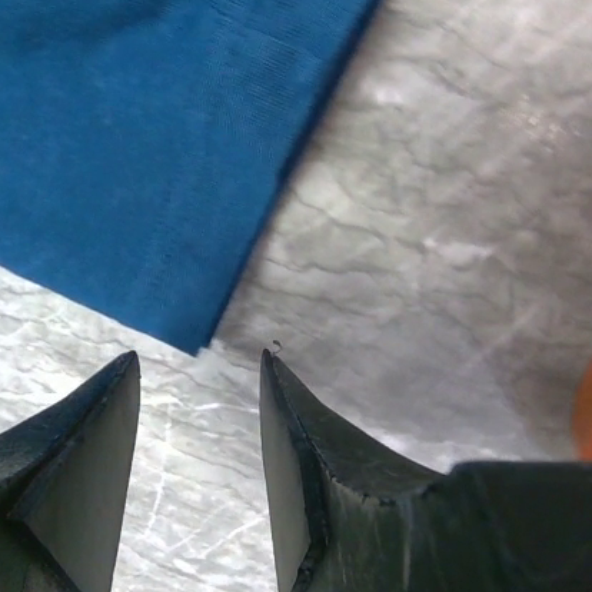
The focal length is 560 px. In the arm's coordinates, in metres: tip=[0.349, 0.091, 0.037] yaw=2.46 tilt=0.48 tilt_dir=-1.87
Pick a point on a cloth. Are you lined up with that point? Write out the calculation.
Cloth: at (93, 120)
Going straight down, the gripper lands at: (214, 326)
Gap right in the picture ≈ -0.031 m
Gap up in the picture ≈ 0.059 m
Picture right, in the arm's axes = (cos(yaw), sin(yaw)) = (cos(2.46), sin(2.46)) = (-0.777, 0.630)
Picture up, in the arm's axes = (-sin(yaw), cos(yaw)) = (-0.630, -0.777)
Move = gap right × picture right + gap up × picture up = -0.031 × (-0.777, 0.630) + 0.059 × (-0.630, -0.777) = (-0.013, -0.065) m
Target = tip + move = (0.349, 0.091) + (-0.013, -0.065) = (0.336, 0.026) m
Distance to move = √((-0.013)² + (-0.065)²) = 0.066 m
Lined up (within 0.02 m)? 0.066 ≥ 0.02, so no
